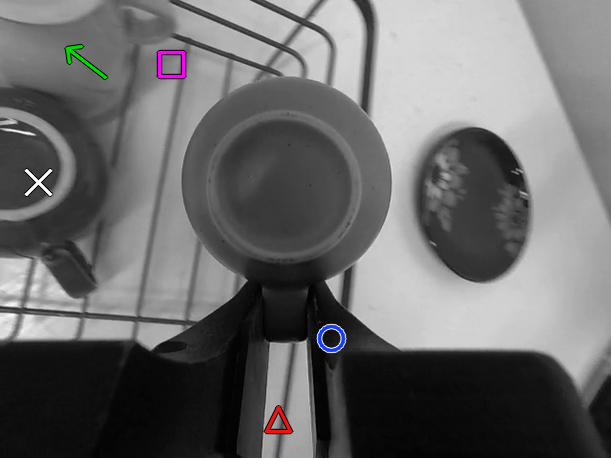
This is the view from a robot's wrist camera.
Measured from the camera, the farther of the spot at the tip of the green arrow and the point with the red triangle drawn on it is the point with the red triangle drawn on it.
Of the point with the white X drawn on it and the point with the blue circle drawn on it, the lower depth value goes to the point with the blue circle drawn on it.
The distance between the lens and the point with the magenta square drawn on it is 0.271 meters.
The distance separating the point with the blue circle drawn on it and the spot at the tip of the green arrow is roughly 0.176 meters.
